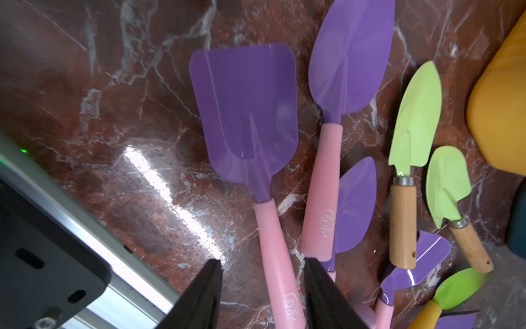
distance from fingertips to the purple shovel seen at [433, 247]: 9.7 inches.
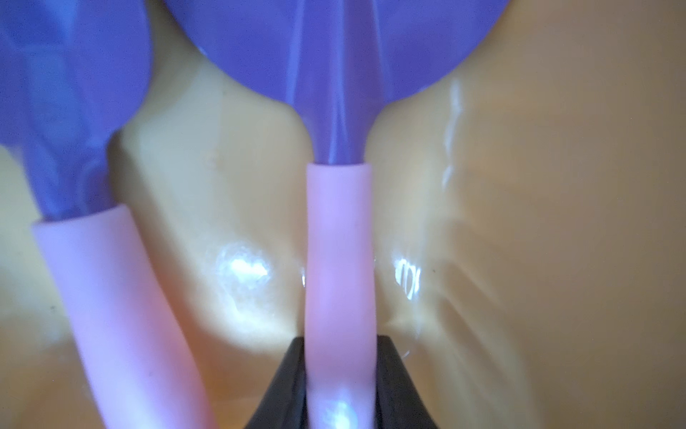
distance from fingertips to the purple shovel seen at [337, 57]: 3.7 inches.
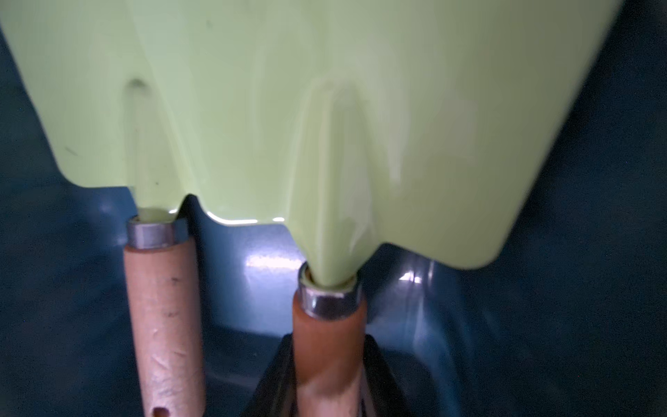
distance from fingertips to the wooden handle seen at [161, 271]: 2.7 inches.
